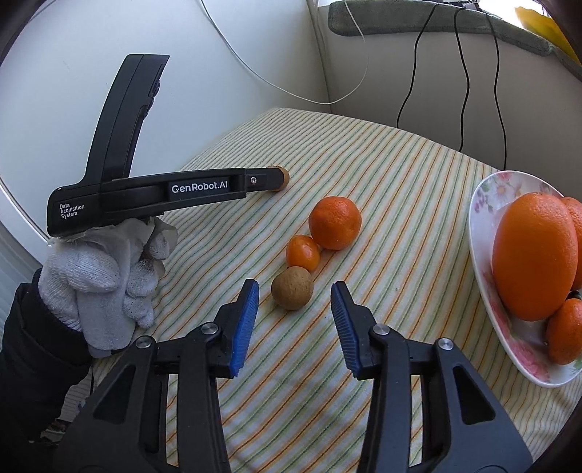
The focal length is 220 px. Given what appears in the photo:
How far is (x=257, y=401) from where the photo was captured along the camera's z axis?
0.100 meters

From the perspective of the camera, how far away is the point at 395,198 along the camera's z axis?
17.1 cm

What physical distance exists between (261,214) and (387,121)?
34.6cm

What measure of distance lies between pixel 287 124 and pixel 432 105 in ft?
0.833

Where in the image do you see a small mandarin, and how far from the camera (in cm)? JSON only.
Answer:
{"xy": [302, 252], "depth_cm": 14.2}

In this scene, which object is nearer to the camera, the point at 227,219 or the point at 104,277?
the point at 104,277

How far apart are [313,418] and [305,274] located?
8.7 cm

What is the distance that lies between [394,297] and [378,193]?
9.1 cm

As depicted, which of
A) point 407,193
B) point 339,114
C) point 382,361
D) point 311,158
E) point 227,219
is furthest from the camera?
point 339,114

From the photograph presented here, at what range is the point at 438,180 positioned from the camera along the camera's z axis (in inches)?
6.77

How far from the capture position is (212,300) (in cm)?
15.0

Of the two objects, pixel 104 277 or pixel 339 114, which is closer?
pixel 104 277

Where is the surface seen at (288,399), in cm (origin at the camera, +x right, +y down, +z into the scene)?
(-0.2, 9.4, 9.8)

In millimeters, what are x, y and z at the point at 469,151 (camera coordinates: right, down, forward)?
(317, -140, 288)

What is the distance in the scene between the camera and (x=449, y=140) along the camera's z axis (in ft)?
0.998

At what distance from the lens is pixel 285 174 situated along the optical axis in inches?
8.03

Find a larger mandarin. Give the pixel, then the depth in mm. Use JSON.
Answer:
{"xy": [335, 222], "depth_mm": 138}

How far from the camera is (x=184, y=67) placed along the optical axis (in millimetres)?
230

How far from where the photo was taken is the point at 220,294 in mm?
151

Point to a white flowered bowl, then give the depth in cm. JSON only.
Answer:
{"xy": [484, 204], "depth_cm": 11.6}
